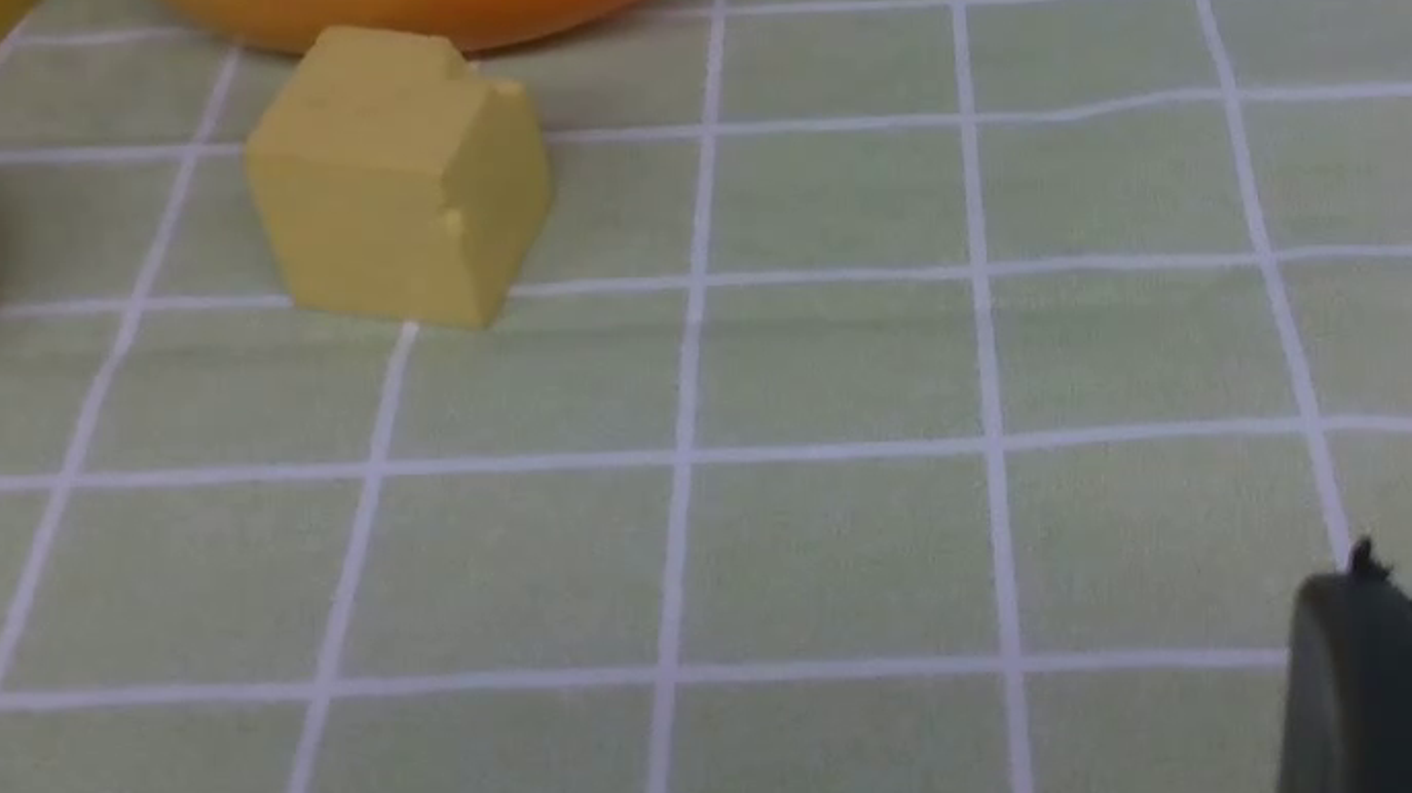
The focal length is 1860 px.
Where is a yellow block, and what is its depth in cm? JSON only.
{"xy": [391, 153], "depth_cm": 29.8}
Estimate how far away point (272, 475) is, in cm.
29.8
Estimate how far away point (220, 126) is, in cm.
36.1
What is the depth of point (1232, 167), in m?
0.335
